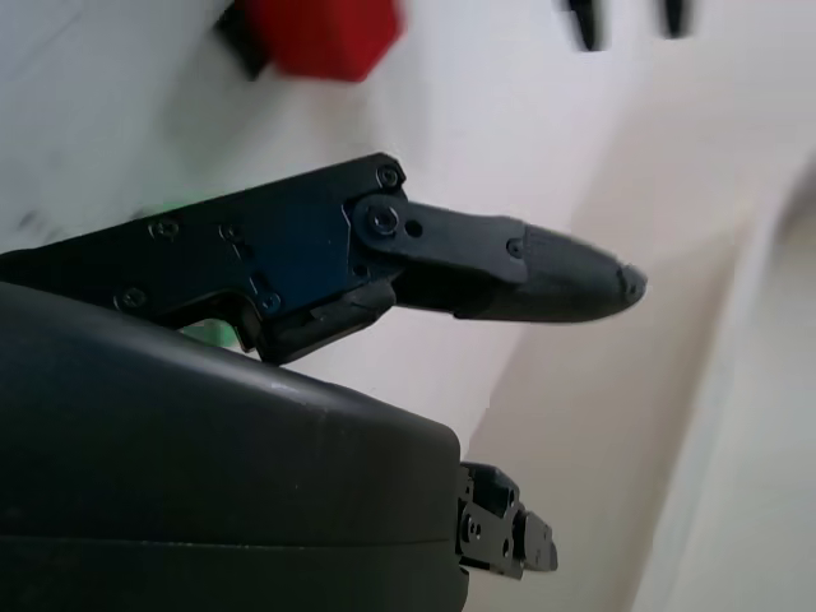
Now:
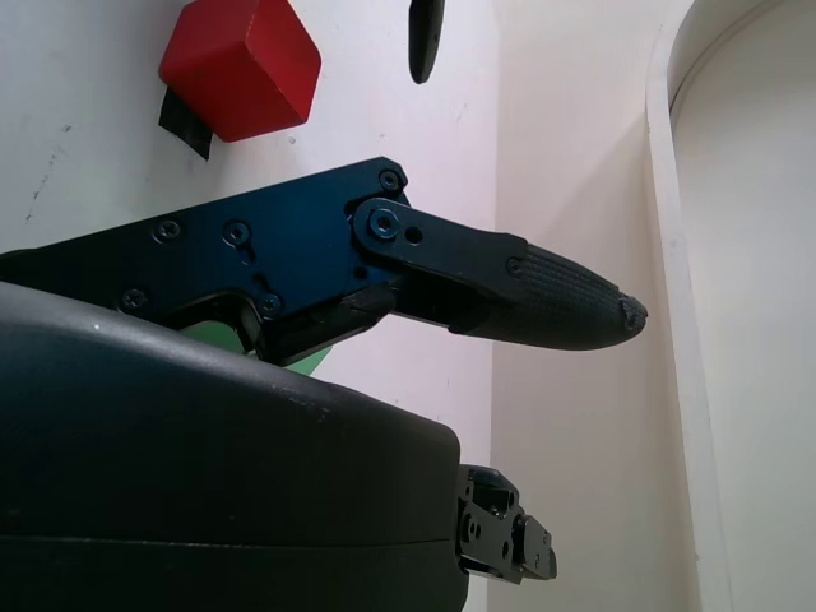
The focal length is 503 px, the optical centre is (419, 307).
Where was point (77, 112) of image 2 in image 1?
out of view
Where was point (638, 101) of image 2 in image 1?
[753, 205]
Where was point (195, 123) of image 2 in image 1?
[255, 45]
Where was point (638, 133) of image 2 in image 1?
[739, 237]
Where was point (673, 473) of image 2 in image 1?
[626, 591]
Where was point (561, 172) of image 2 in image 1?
[643, 245]
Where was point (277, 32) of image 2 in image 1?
out of view
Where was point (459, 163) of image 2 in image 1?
[540, 195]
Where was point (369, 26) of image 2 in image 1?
[496, 23]
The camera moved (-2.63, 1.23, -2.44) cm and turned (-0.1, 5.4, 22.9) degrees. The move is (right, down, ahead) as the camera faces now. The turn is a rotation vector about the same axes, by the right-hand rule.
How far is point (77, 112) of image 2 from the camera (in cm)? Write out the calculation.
Match in image 1: out of view, so can't triangulate
Depth by eye ≈ 18.2 cm
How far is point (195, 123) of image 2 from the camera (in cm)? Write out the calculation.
Match in image 1: (255, 45)
Lens distortion: small
With the camera's turn undone = (255, 45) rotated by (0.1, -5.4, -22.9) degrees = (107, 130)
Parallax in x = 107 - 195 = -88 px
Pixels from centre = 107 - 419 = -312 px
Depth = (focal length × move right - pixels from centre × move ahead) / parallax = (503 × (-2.63) - (-312) × (-2.44)) / (-88) = (-1322.89 - 761.28) / (-88) = -2084.17 / (-88) = 23.7 cm
